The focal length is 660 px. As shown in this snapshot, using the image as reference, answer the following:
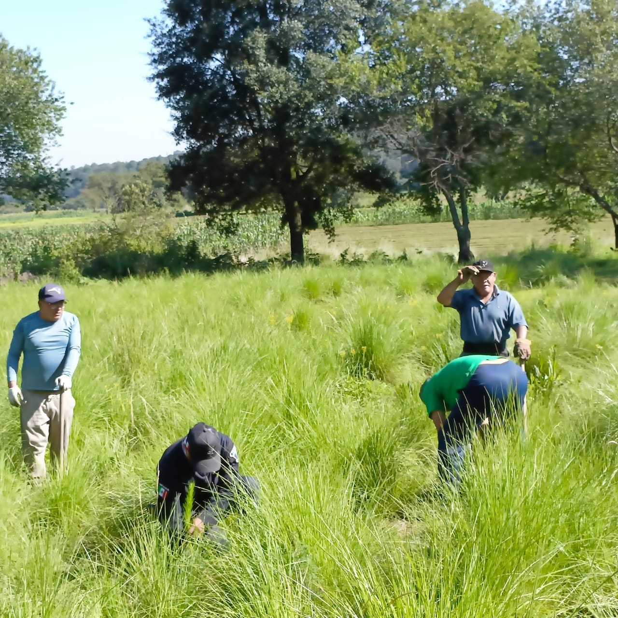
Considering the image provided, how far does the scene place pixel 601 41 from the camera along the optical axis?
14727 millimetres

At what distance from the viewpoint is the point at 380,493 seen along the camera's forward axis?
14.3 feet

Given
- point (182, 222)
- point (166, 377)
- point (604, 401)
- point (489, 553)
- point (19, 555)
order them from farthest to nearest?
1. point (182, 222)
2. point (166, 377)
3. point (604, 401)
4. point (19, 555)
5. point (489, 553)

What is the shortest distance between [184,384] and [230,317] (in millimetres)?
2824

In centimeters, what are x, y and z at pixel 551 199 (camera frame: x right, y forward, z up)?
(642, 1752, 291)

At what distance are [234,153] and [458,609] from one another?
18092mm

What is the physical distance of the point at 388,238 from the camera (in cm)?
3684

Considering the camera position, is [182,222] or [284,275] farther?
[182,222]

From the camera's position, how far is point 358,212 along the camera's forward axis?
45500 millimetres

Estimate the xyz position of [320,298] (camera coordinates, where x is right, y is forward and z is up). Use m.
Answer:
(0.19, 11.11, 0.18)

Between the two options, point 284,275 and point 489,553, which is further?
point 284,275

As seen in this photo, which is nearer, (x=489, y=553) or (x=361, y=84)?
(x=489, y=553)

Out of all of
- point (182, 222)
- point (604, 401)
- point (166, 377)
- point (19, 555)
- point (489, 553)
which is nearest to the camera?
point (489, 553)

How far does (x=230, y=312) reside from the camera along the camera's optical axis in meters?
9.38

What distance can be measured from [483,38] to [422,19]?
193cm

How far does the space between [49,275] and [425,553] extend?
18.1m

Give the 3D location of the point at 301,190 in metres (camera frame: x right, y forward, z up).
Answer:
(-0.24, 19.86, 3.55)

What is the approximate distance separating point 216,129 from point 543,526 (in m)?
17.7

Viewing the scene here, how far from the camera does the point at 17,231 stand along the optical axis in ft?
140

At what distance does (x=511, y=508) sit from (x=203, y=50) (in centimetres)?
1786

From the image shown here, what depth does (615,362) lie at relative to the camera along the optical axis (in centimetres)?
670

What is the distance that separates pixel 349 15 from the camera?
1797 cm

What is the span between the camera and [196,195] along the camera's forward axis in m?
20.0
